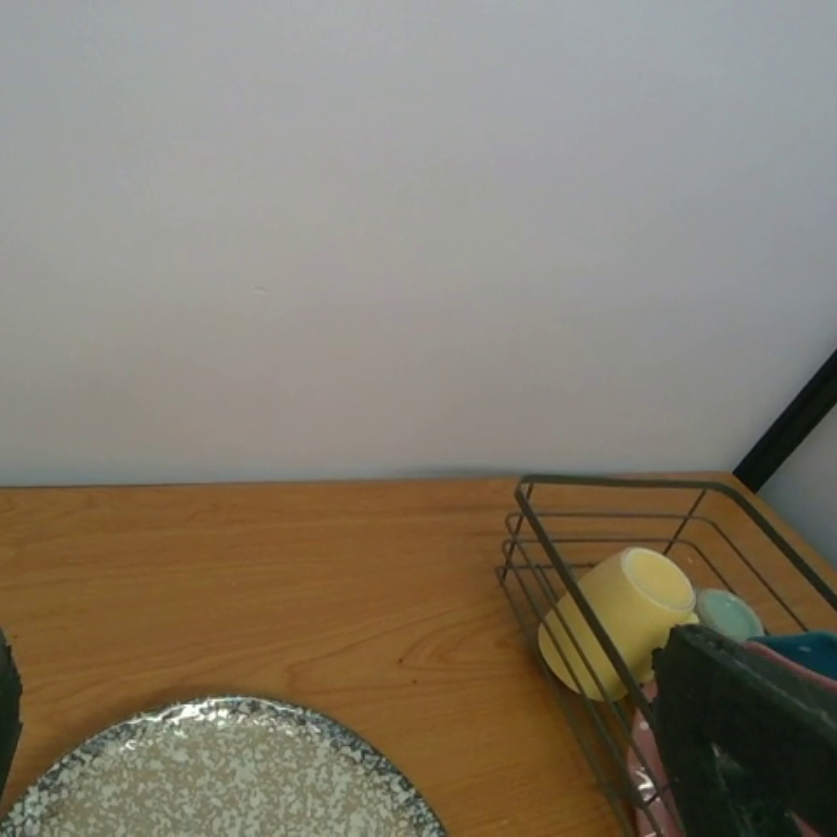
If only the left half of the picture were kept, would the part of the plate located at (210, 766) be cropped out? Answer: no
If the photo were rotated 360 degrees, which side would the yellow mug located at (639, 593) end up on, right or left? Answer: right
